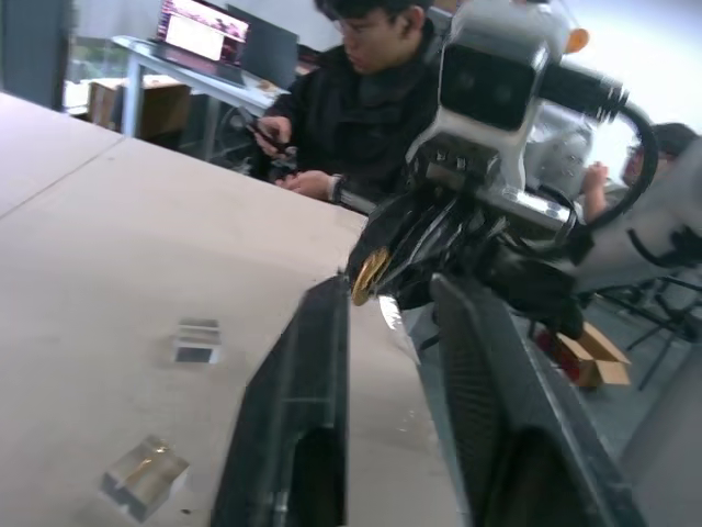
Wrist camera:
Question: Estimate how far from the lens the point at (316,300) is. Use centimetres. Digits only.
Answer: 8.2

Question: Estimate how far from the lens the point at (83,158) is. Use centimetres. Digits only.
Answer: 50.3

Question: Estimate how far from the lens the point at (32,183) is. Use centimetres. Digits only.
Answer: 41.6

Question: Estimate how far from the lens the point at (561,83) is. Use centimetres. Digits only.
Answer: 18.0

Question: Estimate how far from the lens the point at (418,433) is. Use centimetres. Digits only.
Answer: 32.8

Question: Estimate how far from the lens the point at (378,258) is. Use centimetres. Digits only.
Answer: 15.3

